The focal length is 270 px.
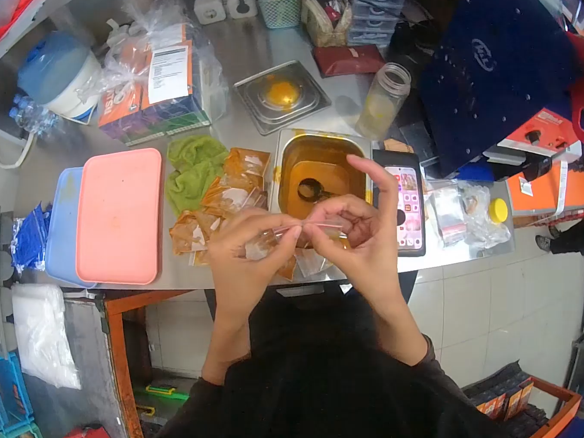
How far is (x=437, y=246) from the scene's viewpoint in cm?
52.6

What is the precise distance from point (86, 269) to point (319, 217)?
1.756ft

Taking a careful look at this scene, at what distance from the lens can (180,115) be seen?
18.57 inches

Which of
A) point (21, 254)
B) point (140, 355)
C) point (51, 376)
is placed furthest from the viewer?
point (140, 355)

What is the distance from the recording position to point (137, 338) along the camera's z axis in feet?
3.513

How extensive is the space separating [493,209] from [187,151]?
718mm

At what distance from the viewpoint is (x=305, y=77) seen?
1.830ft

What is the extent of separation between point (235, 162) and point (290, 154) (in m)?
0.120

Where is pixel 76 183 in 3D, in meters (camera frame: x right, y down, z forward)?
(-0.579, -0.109, 0.539)

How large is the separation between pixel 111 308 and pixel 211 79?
0.616m

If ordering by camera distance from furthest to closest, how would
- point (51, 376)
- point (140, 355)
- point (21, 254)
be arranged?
point (140, 355), point (21, 254), point (51, 376)

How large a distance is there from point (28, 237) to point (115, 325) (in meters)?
0.391

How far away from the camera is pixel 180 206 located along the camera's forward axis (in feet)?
1.601

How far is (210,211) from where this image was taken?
1.623ft

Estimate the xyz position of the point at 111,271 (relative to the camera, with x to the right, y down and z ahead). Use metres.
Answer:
(-0.383, 0.113, 0.465)

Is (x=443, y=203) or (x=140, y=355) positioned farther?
(x=140, y=355)

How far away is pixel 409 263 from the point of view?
53.5 cm

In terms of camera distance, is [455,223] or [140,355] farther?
[140,355]

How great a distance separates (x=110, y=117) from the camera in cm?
42.1

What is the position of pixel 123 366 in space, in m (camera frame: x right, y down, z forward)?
(-0.418, 0.384, 0.498)

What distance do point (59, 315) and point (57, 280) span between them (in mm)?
102

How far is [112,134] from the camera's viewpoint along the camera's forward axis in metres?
0.451
